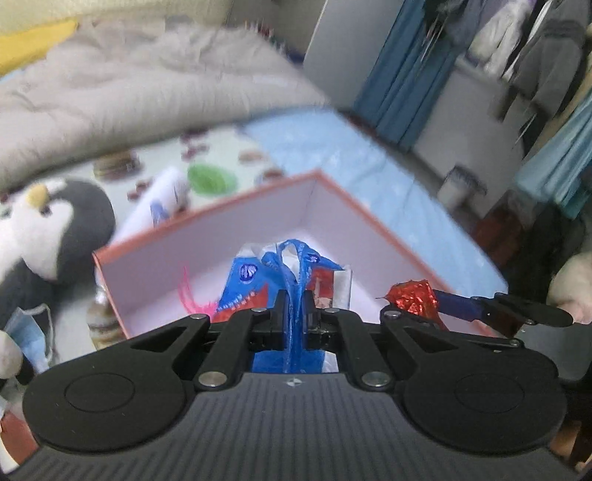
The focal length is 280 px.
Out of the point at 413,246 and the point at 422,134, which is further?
the point at 422,134

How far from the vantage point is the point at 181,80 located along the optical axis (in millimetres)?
512

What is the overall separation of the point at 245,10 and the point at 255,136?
155.1 cm

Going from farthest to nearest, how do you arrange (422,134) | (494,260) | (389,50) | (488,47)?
(422,134) > (389,50) > (494,260) > (488,47)

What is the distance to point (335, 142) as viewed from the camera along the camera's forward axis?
711 millimetres

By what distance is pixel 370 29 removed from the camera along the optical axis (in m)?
1.610

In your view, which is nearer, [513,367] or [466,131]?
[513,367]

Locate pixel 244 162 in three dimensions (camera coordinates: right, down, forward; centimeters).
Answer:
(-10.3, -14.1, 53.9)

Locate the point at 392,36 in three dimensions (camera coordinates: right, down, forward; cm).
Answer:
(77.9, -158.2, 171.5)

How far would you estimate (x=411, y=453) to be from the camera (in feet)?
0.115

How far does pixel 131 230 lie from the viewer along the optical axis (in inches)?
12.13

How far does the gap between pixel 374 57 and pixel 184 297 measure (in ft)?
7.608

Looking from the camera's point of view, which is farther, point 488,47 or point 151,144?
point 488,47

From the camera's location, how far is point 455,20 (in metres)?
0.807

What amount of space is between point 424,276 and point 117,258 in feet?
1.122

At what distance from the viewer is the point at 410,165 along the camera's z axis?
2.069 metres

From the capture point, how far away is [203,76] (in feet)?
1.831

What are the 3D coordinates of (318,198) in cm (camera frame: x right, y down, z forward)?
(3.4, -5.0, 40.2)

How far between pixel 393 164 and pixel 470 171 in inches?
61.05

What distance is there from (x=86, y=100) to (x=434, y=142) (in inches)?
90.40

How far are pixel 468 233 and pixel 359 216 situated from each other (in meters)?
1.763

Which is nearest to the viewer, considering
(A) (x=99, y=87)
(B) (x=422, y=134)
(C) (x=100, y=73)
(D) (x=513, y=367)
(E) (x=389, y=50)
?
(D) (x=513, y=367)

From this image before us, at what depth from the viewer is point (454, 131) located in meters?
1.821
